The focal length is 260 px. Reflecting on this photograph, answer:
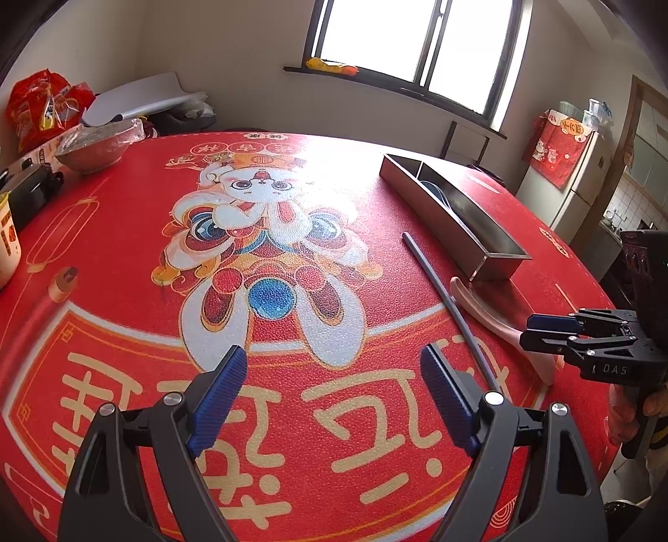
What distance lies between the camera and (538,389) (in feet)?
0.509

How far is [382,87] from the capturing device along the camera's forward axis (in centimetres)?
105.8

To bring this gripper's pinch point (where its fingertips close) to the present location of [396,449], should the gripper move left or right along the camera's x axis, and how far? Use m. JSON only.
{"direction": "right", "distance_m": 0.036}

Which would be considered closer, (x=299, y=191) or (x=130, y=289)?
(x=130, y=289)

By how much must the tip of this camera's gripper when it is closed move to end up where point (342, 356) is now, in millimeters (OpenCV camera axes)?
(7, 15, 27)

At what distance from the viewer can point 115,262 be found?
16.9 centimetres

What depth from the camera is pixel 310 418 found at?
4.91 inches

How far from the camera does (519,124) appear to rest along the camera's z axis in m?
1.277

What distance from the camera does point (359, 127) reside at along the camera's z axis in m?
1.202

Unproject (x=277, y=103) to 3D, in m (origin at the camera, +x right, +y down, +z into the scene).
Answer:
(-0.263, -0.849, 1.022)

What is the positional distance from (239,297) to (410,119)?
1480 millimetres

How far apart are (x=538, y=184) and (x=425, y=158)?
150.4 cm

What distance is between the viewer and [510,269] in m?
0.248

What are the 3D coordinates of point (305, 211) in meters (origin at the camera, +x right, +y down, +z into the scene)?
(-0.030, -0.074, 0.279)

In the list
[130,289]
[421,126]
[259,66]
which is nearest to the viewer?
[130,289]

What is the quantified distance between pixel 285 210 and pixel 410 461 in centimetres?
25.6

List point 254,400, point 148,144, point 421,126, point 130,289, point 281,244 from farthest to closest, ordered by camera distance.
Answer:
point 421,126 → point 148,144 → point 281,244 → point 130,289 → point 254,400

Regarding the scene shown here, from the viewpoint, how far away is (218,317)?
0.160 metres

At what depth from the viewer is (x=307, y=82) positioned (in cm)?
97.8

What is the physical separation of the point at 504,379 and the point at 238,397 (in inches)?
7.66

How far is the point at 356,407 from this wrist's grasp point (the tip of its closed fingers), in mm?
43

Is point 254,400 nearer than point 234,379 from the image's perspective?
No

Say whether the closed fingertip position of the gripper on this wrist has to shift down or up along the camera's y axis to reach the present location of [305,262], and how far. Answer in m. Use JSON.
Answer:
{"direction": "up", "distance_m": 0.047}

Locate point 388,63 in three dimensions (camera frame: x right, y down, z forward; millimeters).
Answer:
(324, -1226, 1068)

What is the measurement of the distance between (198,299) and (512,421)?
0.620ft

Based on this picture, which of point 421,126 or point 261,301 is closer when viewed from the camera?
point 261,301

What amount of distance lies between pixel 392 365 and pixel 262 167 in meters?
0.331
